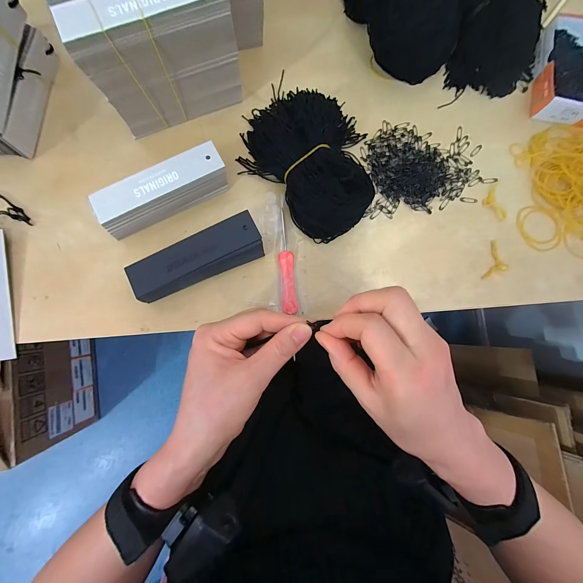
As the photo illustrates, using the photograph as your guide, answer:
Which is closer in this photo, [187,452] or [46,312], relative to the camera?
[187,452]

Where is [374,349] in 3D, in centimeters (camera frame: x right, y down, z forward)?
(5.3, 3.7, 16.9)

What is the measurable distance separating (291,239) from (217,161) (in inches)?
4.14

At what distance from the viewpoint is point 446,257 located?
0.29m

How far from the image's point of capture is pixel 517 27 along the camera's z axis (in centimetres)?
29.3

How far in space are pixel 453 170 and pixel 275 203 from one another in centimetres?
20.7

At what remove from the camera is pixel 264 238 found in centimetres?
28.4

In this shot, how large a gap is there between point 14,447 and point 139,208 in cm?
81.4

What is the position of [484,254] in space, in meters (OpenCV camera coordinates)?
(0.210, -0.040, 0.290)

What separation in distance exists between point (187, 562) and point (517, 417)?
68.2cm

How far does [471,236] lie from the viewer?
294mm

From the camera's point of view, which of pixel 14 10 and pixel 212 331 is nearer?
pixel 212 331

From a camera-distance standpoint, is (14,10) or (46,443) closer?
(14,10)

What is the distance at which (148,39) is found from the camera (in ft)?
0.68

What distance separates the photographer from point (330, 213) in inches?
9.70

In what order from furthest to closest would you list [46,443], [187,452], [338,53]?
[46,443], [338,53], [187,452]

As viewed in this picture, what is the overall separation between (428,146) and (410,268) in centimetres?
14.8

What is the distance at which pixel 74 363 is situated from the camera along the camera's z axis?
2.836ft

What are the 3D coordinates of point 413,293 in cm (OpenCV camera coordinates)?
(12.9, 0.2, 28.0)

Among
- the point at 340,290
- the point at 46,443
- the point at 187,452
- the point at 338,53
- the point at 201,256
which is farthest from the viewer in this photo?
the point at 46,443

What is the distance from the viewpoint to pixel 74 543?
206 millimetres

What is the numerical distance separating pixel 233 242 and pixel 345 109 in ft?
0.68

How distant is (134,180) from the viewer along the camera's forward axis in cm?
25.2
